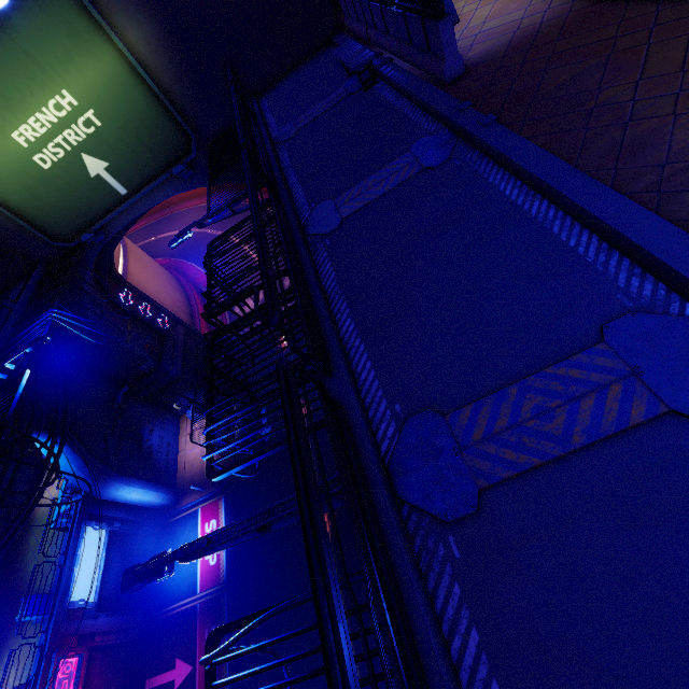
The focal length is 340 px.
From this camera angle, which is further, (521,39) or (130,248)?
(130,248)

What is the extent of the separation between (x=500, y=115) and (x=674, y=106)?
224cm

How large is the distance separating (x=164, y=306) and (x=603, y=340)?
28509 millimetres

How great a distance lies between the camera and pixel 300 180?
795 centimetres

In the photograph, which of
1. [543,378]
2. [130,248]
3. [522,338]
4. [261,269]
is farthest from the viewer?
[130,248]

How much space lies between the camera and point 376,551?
10.1 ft

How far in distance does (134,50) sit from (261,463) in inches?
755

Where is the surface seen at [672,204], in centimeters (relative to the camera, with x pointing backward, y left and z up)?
(-361, -343, 147)

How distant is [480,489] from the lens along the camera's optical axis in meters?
3.13

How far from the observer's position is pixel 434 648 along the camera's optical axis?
2.62 meters

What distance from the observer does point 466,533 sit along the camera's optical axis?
9.93 ft

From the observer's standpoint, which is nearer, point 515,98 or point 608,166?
point 608,166

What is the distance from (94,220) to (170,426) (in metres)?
15.0

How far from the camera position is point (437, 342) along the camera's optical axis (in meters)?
4.14

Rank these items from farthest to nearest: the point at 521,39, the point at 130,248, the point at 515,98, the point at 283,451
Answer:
the point at 130,248, the point at 283,451, the point at 521,39, the point at 515,98

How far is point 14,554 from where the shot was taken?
1916 centimetres

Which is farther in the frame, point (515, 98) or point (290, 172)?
point (290, 172)

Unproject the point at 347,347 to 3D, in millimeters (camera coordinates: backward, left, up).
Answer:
(-4738, -37, -37)

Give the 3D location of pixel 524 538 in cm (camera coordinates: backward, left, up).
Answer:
(-283, -148, -160)

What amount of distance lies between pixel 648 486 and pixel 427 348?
2.27 m

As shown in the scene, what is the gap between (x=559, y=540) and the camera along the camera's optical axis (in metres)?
2.72

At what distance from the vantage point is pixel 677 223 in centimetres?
348

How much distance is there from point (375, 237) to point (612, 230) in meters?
3.13
